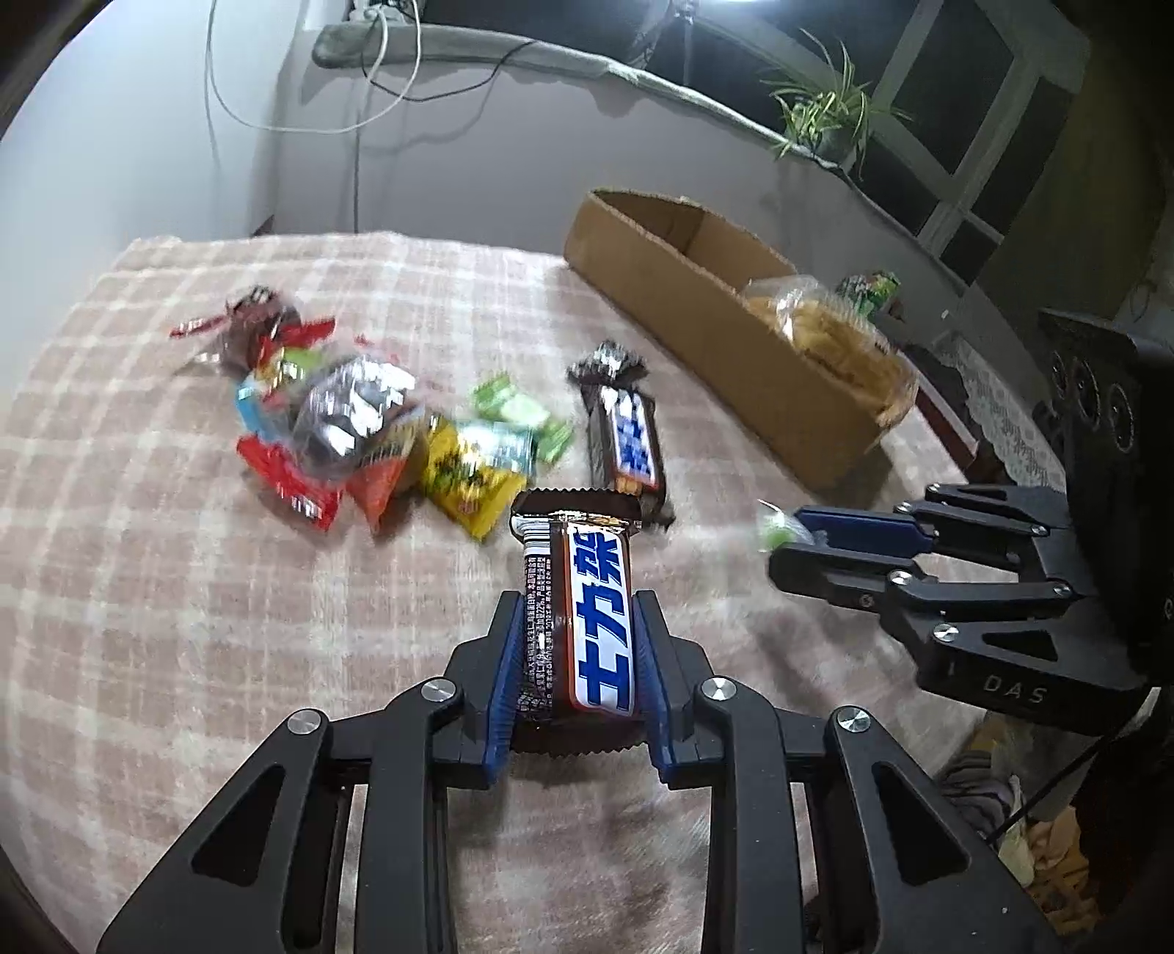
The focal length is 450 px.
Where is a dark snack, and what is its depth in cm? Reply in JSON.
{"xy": [577, 704], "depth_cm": 8.8}
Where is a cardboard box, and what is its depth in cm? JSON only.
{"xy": [666, 260], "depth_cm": 23.6}
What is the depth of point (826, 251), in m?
0.730
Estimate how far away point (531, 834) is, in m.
0.099
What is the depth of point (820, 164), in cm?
56.7
